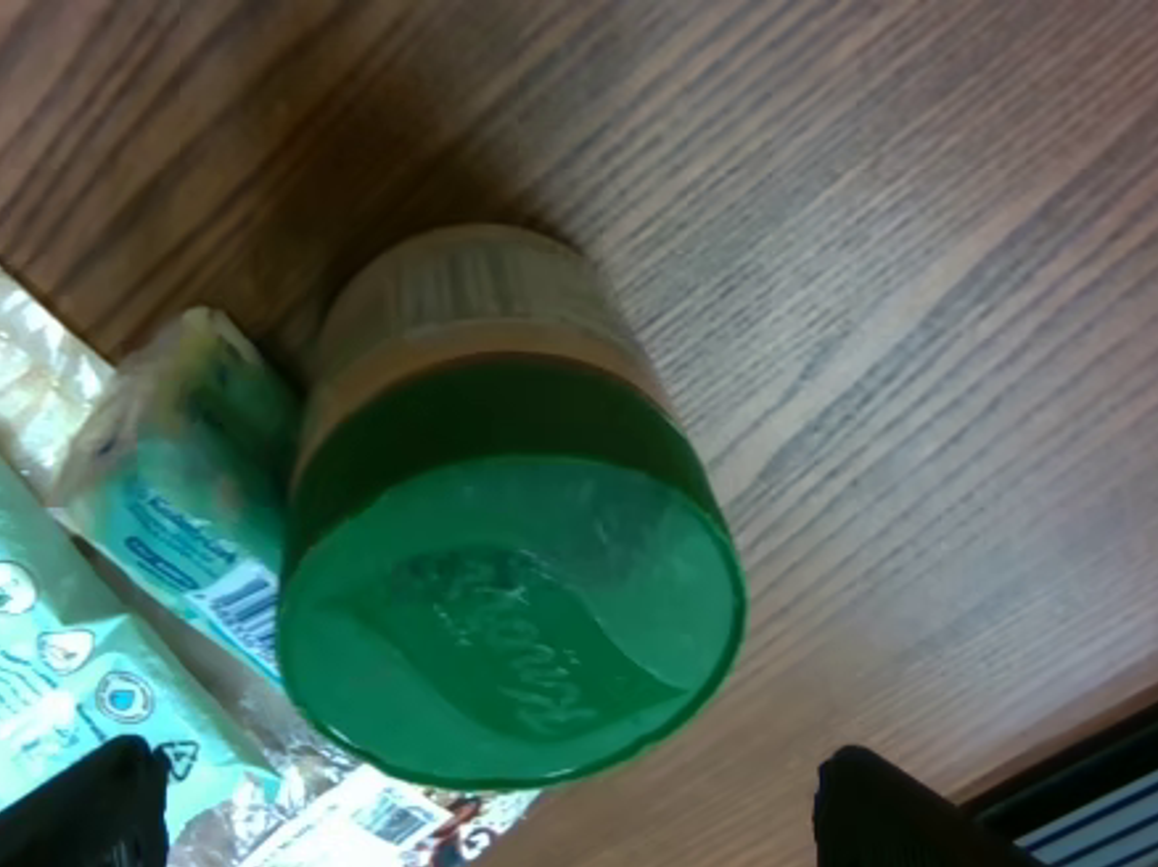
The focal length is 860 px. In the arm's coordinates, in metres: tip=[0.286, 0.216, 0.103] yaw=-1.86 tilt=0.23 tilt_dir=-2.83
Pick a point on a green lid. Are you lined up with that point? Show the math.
Green lid: pixel (514, 598)
Spot straight below the gripper: (485, 618)
Error right in the picture ≈ 0.003 m
Error up in the picture ≈ 0.003 m
Picture right, in the arm's axes = (cos(yaw), sin(yaw)) = (cos(-1.86), sin(-1.86)) = (-0.285, -0.958)
Picture up, in the arm's axes = (-sin(yaw), cos(yaw)) = (0.958, -0.285)
Move = error right × picture right + error up × picture up = 0.003 × (-0.285, -0.958) + 0.003 × (0.958, -0.285) = (0.002, -0.004) m
New position = tip + move = (0.286, 0.216) + (0.002, -0.004) = (0.288, 0.212) m
Length of the move = √(0.002² + (-0.004)²) = 0.004 m
Lined up (within 0.02 m)? 0.004 < 0.02, so yes
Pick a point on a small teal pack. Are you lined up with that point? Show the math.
Small teal pack: pixel (167, 490)
Spot straight below the gripper: (485, 618)
Error right in the picture ≈ -0.048 m
Error up in the picture ≈ 0.003 m
Picture right, in the arm's axes = (cos(yaw), sin(yaw)) = (cos(-1.86), sin(-1.86)) = (-0.285, -0.958)
Picture up, in the arm's axes = (-sin(yaw), cos(yaw)) = (0.958, -0.285)
Move = error right × picture right + error up × picture up = -0.048 × (-0.285, -0.958) + 0.003 × (0.958, -0.285) = (0.017, 0.045) m
New position = tip + move = (0.286, 0.216) + (0.017, 0.045) = (0.303, 0.261) m
Length of the move = √(0.017² + 0.045²) = 0.048 m
Lined up (within 0.02 m)? 0.048 ≥ 0.02, so no
